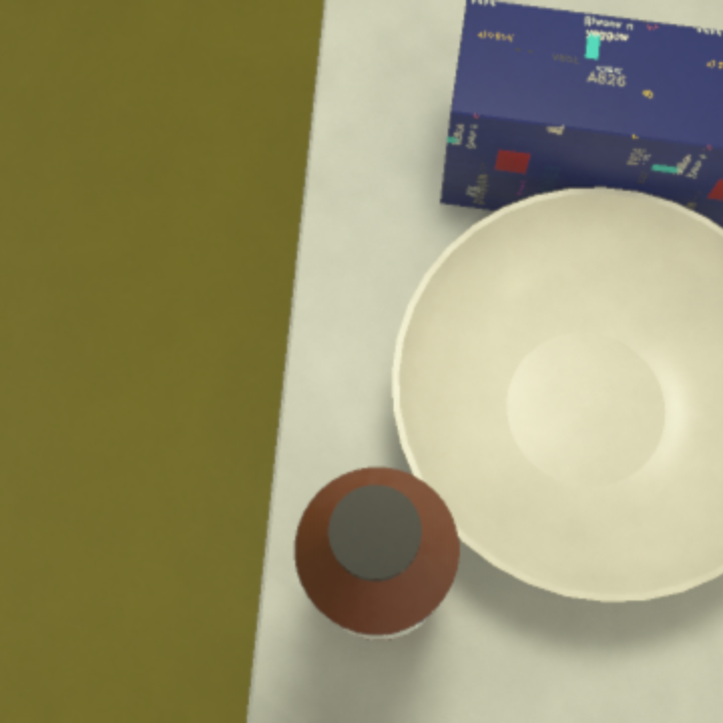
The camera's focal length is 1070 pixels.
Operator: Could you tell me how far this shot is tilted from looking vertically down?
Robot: About 16°
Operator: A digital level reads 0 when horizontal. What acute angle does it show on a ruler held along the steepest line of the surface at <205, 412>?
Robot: About 0°
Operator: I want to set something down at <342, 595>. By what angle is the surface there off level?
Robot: About 64°
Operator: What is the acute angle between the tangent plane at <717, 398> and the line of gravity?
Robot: About 57°
